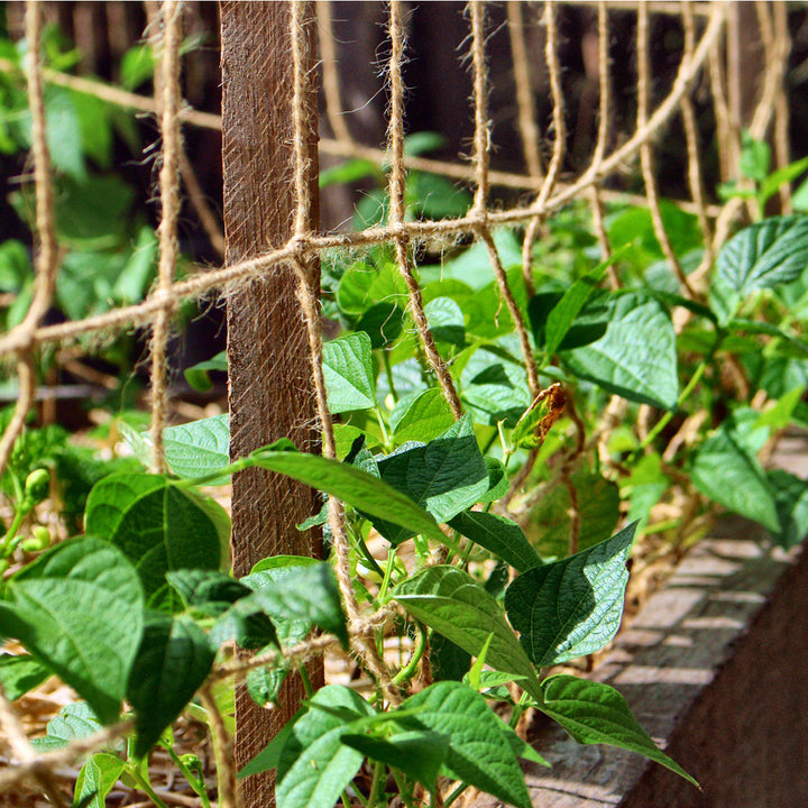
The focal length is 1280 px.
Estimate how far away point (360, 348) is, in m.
0.666
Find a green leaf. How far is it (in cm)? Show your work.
Pixel: (349, 487)
Edges: (259, 449), (443, 536)
Apparent size = √((443 - 259)² + (536 - 449)²) = 204 px
Physical size ≈ 8.6 cm
Depth = focal length × physical size / apparent size = 1280 × 8.6 / 204 = 54.0 cm
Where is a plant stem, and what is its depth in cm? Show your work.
Pixel: (413, 660)
Edges: (397, 686), (425, 630)
Apparent size = √((425 - 397)² + (686 - 630)²) = 63 px
Physical size ≈ 3.1 cm
Depth = focal length × physical size / apparent size = 1280 × 3.1 / 63 = 63.0 cm
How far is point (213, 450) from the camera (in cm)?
66.7
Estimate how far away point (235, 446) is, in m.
0.656
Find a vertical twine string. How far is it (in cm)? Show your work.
Pixel: (721, 113)
Edges: (714, 47), (727, 180)
Apparent size = √((727 - 714)² + (180 - 47)²) = 134 px
Physical size ≈ 12.9 cm
Depth = focal length × physical size / apparent size = 1280 × 12.9 / 134 = 123.2 cm
